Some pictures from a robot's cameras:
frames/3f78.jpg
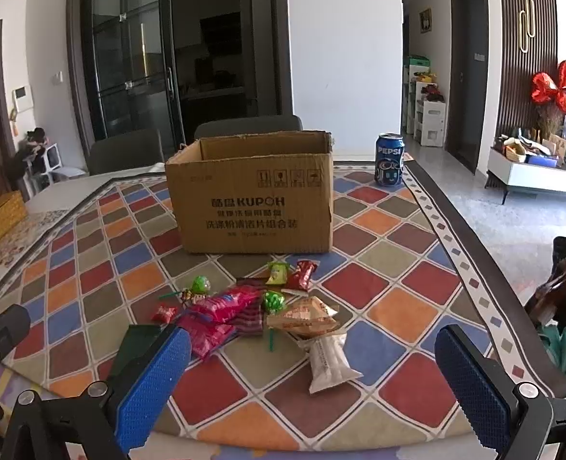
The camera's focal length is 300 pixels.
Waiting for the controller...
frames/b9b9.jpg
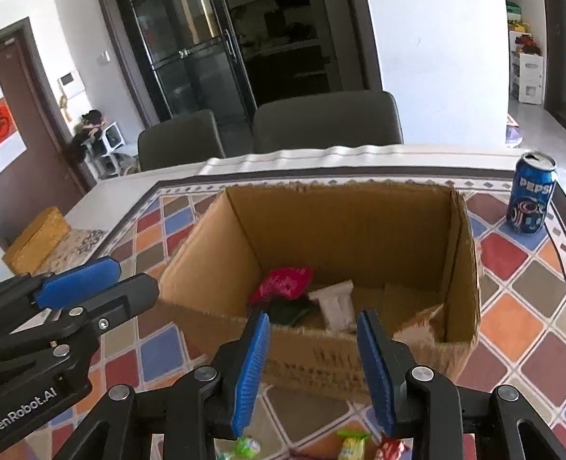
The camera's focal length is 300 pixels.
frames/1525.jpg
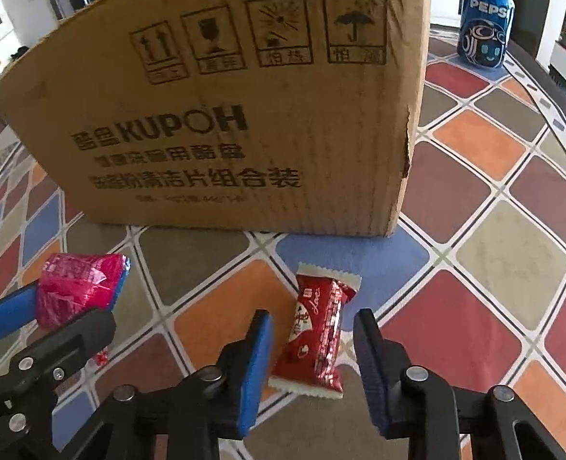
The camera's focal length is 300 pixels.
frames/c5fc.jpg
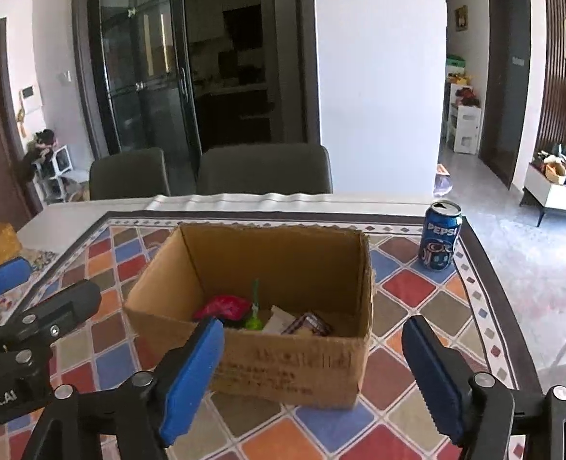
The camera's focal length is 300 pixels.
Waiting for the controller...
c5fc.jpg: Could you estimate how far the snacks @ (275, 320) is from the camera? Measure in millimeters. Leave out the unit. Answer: 382
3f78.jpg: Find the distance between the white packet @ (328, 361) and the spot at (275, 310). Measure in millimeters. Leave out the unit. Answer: 102
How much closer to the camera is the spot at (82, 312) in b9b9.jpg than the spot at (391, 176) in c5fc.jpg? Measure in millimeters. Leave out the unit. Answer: 1344
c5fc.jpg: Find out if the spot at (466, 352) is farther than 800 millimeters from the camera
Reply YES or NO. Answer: NO
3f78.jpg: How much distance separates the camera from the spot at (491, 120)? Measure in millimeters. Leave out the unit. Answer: 2085
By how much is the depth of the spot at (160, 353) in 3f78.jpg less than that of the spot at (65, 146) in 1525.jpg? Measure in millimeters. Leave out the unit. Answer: 47
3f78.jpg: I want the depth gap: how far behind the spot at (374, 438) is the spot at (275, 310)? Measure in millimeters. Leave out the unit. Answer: 140
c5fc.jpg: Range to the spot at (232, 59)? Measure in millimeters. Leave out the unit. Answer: 3077
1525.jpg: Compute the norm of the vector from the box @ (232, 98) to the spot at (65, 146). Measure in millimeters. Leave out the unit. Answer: 113
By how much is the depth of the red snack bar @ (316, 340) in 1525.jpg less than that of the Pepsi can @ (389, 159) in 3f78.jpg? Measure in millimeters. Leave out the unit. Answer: 468
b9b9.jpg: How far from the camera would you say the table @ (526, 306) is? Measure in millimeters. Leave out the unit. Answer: 250
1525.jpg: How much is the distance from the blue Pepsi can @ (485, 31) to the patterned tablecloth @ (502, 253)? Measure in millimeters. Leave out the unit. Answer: 268
